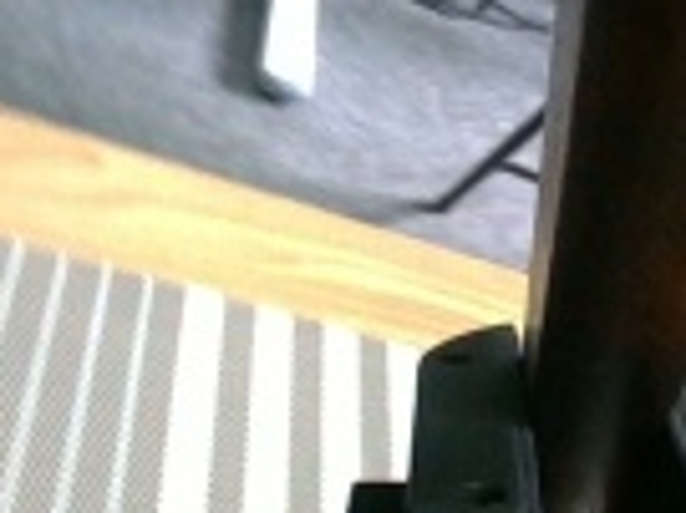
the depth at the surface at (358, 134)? Around 154.9 cm.
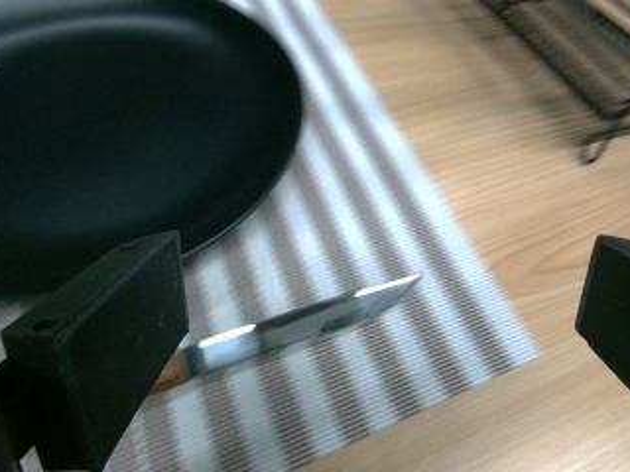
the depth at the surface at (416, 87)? Around 27.0 cm.
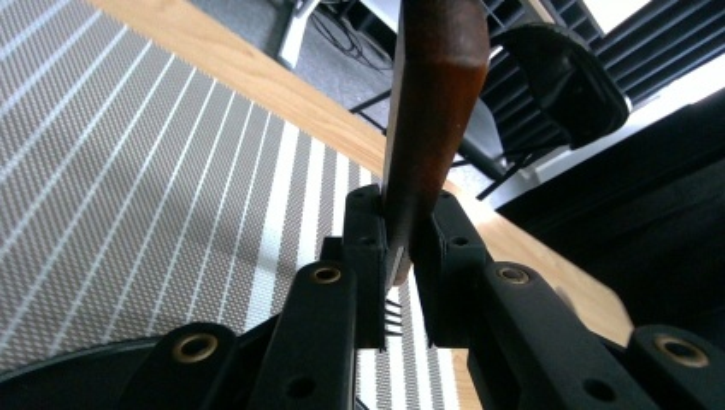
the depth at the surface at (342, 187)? Around 26.2 cm.
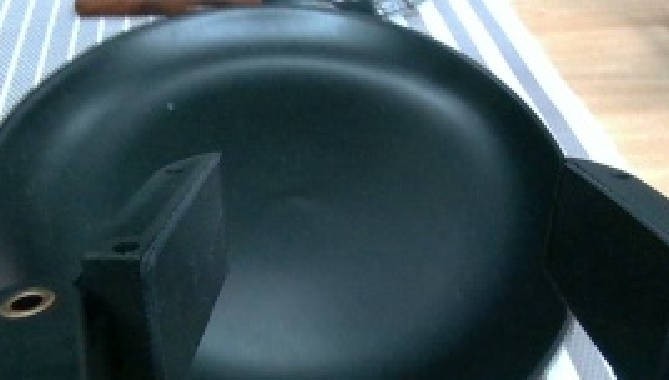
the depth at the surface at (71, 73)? Around 22.2 cm.
